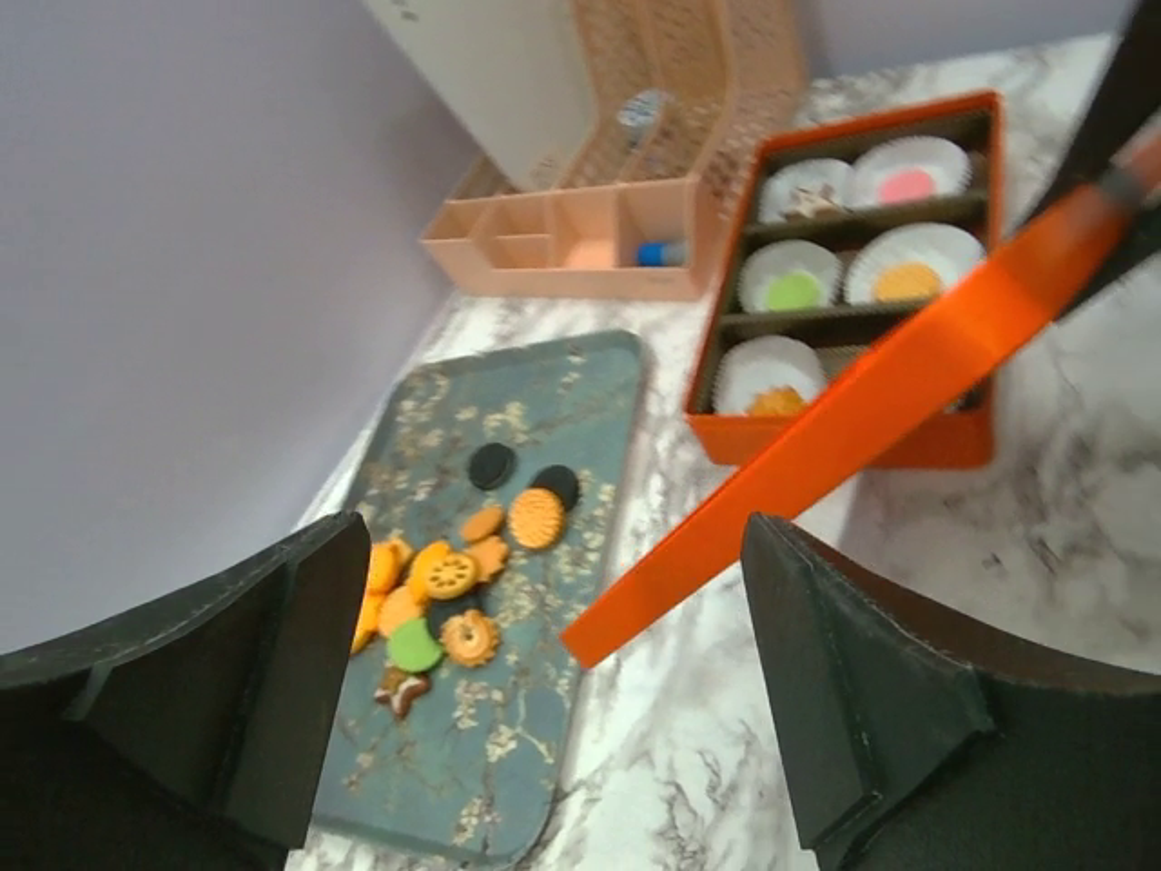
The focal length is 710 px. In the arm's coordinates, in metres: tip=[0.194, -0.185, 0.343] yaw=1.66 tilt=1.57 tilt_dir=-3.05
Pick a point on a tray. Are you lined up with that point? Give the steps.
Tray: pixel (454, 781)
Going straight down, the gripper lands at: (861, 836)
Gap right in the image: about -0.262 m
Gap up in the image: about 0.057 m
Image right, in the arm's axes = (cos(yaw), sin(yaw)) = (cos(1.66), sin(1.66)) = (-0.089, 0.996)
Image up, in the arm's axes = (-sin(yaw), cos(yaw)) = (-0.996, -0.089)
Move = gap right * image right + gap up * image up = -0.262 * (-0.089, 0.996) + 0.057 * (-0.996, -0.089) = (-0.033, -0.266) m
Target = tip + move = (0.194, -0.185) + (-0.033, -0.266) = (0.161, -0.451) m
Distance to move = sqrt((-0.033)^2 + (-0.266)^2) = 0.268 m
Lined up (within 0.02 m)? 0.268 >= 0.02, so no
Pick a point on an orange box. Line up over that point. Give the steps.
Orange box: pixel (956, 440)
Going straight down, the gripper lands at: (861, 836)
Gap right in the image: about 0.113 m
Gap up in the image: about 0.202 m
Image right, in the arm's axes = (cos(yaw), sin(yaw)) = (cos(1.66), sin(1.66)) = (-0.089, 0.996)
Image up, in the arm's axes = (-sin(yaw), cos(yaw)) = (-0.996, -0.089)
Move = gap right * image right + gap up * image up = 0.113 * (-0.089, 0.996) + 0.202 * (-0.996, -0.089) = (-0.211, 0.095) m
Target = tip + move = (0.194, -0.185) + (-0.211, 0.095) = (-0.017, -0.090) m
Distance to move = sqrt((-0.211)^2 + 0.095^2) = 0.231 m
Lined up before the move (within 0.02 m)? 0.231 >= 0.02, so no
